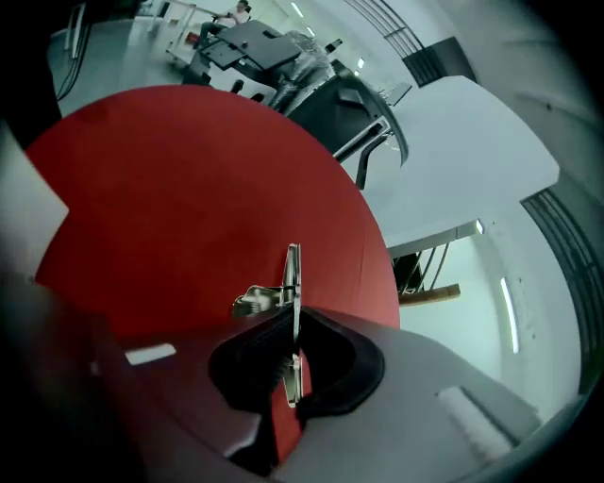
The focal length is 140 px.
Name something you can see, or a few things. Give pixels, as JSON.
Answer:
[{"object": "red table", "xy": [188, 179]}]

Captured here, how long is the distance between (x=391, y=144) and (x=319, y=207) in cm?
69.0

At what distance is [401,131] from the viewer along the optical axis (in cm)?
55.8

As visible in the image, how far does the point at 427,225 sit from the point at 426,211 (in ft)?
0.285

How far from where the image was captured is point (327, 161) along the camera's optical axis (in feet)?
1.350

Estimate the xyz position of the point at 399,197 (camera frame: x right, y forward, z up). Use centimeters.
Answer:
(64.4, 83.1, 27.0)

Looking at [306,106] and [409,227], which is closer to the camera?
[306,106]

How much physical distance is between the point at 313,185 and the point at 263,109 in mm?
224

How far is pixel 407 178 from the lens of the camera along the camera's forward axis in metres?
0.808

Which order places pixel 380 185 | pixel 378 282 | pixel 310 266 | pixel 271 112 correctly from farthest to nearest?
pixel 380 185 → pixel 378 282 → pixel 271 112 → pixel 310 266

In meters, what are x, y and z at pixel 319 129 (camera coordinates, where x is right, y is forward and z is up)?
(0.085, 0.642, 0.568)

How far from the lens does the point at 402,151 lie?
0.628 metres

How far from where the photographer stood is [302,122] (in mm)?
659

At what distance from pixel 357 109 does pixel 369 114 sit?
63mm

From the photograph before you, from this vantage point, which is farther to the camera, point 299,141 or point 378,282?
point 378,282

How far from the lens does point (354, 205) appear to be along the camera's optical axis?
17.82 inches

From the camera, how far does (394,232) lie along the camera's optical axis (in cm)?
80.6

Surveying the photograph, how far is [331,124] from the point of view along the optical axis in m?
0.605
